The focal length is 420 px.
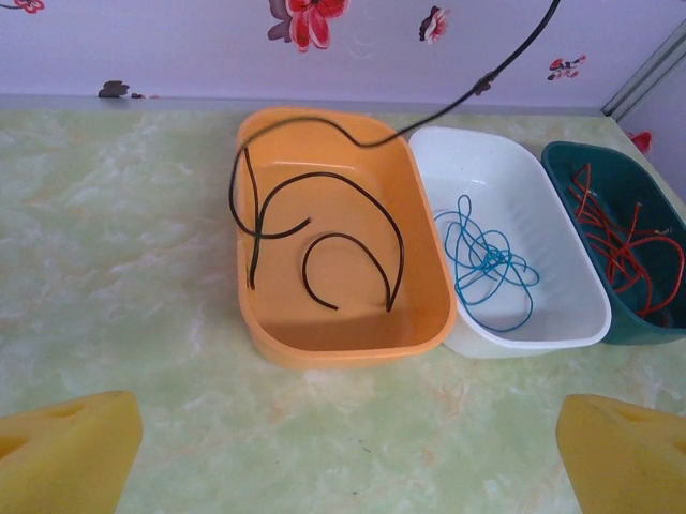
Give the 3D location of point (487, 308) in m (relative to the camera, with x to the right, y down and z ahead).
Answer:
(0.141, 0.051, 0.412)

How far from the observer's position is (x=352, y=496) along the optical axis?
0.967ft

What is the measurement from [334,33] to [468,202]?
24.5cm

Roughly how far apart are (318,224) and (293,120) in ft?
0.332

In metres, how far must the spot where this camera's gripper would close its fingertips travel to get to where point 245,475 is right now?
0.233

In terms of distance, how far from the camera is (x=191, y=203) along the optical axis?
38.7cm

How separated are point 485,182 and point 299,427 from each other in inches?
13.88

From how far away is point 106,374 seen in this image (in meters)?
0.293

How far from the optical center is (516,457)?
343 mm

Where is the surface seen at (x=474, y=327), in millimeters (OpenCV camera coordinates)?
(100, 54, 321)

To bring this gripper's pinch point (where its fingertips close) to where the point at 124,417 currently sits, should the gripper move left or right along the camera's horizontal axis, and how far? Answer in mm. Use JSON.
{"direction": "left", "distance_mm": 48}

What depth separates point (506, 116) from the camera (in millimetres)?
620

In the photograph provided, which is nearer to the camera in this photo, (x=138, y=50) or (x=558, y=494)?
(x=558, y=494)

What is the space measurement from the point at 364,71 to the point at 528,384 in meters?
0.406

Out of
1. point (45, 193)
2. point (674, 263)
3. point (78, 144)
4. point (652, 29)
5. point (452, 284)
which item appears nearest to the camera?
point (452, 284)

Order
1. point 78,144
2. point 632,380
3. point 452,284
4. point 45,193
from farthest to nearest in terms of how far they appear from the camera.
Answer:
point 632,380, point 78,144, point 45,193, point 452,284

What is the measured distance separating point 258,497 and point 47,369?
0.550 ft

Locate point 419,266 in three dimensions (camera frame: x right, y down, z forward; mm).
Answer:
(67, 8, 371)

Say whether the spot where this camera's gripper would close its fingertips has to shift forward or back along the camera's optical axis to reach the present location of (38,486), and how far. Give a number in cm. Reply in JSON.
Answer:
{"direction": "back", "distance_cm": 3.0}

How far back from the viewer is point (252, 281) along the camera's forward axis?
0.349 m

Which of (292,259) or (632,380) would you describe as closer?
(292,259)

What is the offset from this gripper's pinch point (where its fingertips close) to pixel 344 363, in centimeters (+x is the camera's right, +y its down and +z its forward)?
(0.0, 5.1, 22.1)

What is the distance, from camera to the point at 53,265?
0.323m

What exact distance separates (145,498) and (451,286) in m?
0.255

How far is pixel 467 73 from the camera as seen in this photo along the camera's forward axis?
1.917ft

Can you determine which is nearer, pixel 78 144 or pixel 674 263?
pixel 78 144

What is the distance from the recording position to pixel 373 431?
32.3 centimetres
